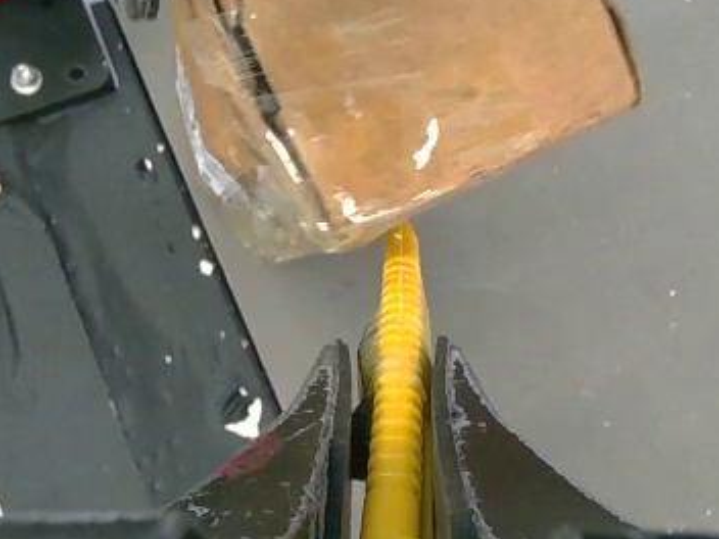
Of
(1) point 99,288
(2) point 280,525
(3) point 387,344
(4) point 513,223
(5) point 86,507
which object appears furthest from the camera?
(4) point 513,223

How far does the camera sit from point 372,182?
14.5cm

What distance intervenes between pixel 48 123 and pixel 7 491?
0.530 ft

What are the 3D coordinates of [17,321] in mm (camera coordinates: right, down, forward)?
(-144, 22, 349)

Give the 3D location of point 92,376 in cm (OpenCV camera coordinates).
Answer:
(-11.1, 4.5, 34.6)

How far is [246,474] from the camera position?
0.284ft

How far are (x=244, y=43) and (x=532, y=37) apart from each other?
0.054 meters

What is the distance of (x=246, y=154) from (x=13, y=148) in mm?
259

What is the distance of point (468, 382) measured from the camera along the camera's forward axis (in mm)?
122

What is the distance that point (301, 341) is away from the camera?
0.361m

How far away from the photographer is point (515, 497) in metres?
0.080

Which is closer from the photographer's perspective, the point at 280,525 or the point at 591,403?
the point at 280,525

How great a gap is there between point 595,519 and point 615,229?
332mm

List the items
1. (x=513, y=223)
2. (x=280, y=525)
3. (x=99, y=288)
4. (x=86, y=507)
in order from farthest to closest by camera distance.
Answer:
(x=513, y=223), (x=99, y=288), (x=86, y=507), (x=280, y=525)

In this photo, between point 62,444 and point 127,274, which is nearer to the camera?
point 62,444

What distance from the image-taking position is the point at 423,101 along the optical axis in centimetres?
14.6

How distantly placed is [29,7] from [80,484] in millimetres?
221

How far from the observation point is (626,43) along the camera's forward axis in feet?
0.508

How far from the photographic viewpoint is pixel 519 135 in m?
0.152

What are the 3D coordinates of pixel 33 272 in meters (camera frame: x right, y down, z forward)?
(-0.140, 0.001, 0.355)

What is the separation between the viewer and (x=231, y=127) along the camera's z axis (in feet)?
0.491

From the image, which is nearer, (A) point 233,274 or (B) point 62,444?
(B) point 62,444

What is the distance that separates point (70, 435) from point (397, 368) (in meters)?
0.250
